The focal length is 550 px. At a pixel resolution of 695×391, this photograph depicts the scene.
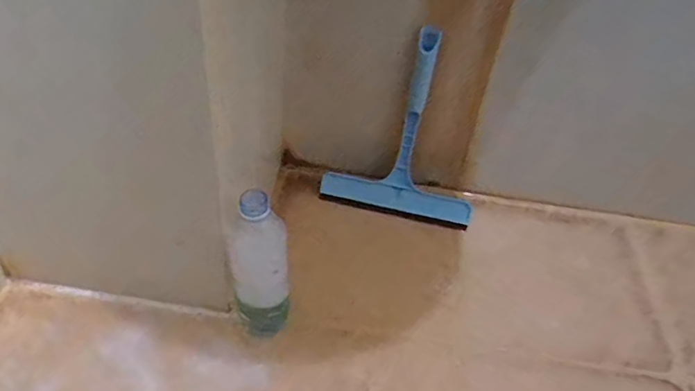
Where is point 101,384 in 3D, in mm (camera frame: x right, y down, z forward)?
(-291, 224, 650)

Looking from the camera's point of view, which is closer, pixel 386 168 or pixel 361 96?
pixel 361 96

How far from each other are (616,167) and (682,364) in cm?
29.1

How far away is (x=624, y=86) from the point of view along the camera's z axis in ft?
2.06

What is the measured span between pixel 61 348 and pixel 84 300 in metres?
0.07

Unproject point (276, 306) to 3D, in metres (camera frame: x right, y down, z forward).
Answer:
(-0.085, 0.133, 0.654)

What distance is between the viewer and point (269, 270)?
608mm

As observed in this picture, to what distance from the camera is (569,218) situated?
953mm

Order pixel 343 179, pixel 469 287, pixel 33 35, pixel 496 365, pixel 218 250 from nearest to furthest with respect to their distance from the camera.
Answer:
pixel 33 35, pixel 218 250, pixel 496 365, pixel 469 287, pixel 343 179

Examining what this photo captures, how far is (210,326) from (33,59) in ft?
1.25

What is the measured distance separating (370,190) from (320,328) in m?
0.27

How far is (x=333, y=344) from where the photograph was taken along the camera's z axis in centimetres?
72.3

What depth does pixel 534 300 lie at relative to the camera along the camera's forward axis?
32.42 inches

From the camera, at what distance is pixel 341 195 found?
90.7 centimetres

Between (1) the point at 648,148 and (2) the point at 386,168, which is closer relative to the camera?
(1) the point at 648,148

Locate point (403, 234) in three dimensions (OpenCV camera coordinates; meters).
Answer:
(0.088, 0.061, 0.862)

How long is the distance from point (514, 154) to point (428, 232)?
7.04 inches

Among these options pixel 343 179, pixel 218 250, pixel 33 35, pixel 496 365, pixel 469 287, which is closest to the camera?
pixel 33 35

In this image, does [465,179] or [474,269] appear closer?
[474,269]

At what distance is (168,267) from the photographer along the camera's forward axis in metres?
0.68

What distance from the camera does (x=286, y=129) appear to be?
0.98m

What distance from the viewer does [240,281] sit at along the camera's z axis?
0.64 meters

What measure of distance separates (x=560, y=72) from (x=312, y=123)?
1.500 ft
